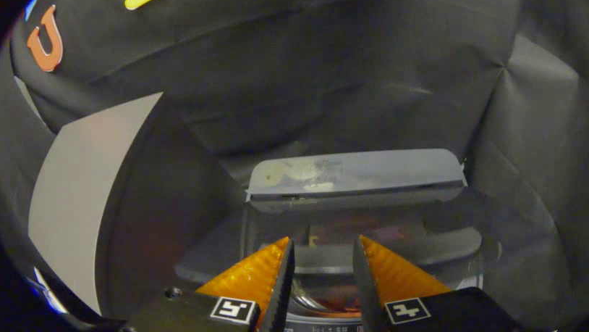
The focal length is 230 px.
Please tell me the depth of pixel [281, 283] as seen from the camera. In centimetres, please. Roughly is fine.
Depth: 10 centimetres.

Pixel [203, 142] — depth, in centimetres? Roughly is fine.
89 centimetres.

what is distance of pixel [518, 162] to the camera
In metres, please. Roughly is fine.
Roughly 0.39 metres.

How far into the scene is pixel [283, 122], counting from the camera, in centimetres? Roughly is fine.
It's 81 centimetres away.

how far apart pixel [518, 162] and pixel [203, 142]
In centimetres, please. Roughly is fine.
About 107 centimetres, straight-line.

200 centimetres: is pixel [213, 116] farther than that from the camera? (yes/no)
no

